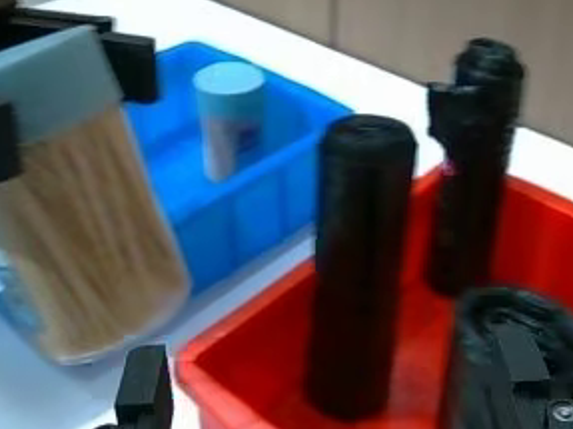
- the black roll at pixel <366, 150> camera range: 33.3 centimeters
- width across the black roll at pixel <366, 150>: 3.9 centimeters
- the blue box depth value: 47.6 centimeters
